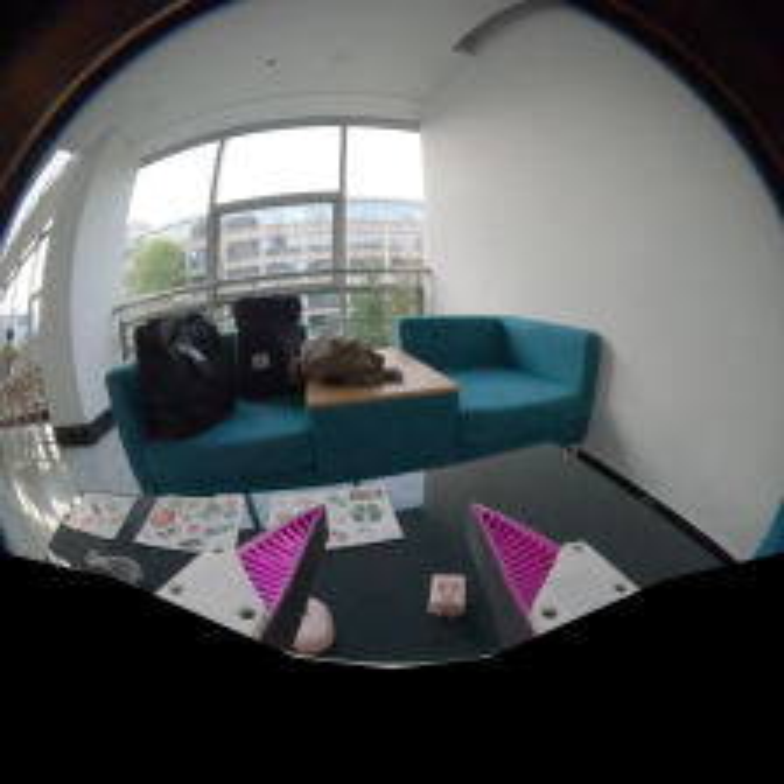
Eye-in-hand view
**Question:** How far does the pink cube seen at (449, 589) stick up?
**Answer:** 32 mm

